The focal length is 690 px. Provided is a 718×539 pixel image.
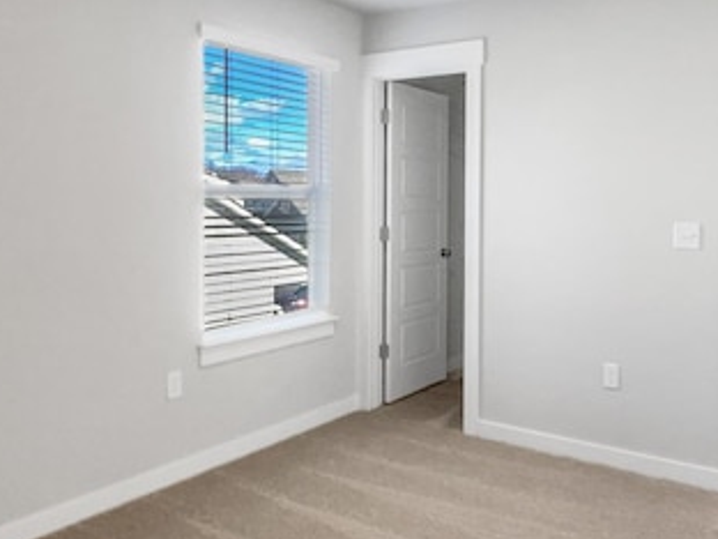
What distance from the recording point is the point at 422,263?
4821 millimetres

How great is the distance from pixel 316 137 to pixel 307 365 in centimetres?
132

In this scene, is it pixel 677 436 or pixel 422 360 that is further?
pixel 422 360

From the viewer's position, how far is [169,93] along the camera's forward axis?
3.28m

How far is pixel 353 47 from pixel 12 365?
8.11 feet

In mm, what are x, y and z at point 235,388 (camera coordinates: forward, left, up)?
(3714, 586, -586)

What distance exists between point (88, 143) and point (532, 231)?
2118 mm

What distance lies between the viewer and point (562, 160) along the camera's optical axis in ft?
11.3

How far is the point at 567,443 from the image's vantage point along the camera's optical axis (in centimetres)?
354

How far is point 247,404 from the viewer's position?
3.78 metres

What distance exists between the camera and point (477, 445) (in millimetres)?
3744

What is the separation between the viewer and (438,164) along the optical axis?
4.87 meters

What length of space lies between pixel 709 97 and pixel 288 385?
2667 mm

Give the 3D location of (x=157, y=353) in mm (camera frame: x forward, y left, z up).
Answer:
(3360, 871, -364)

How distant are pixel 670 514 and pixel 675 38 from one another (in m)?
2.15

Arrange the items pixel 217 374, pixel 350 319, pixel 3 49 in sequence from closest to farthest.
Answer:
1. pixel 3 49
2. pixel 217 374
3. pixel 350 319

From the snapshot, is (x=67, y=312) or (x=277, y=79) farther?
(x=277, y=79)

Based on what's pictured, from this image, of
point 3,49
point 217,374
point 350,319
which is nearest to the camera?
point 3,49

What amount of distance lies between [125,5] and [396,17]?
5.30 feet

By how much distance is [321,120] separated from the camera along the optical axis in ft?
13.4

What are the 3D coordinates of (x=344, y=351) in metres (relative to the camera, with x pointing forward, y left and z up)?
(4.34, 0.06, -0.49)

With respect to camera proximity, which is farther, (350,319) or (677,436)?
(350,319)

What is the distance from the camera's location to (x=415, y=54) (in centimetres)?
397
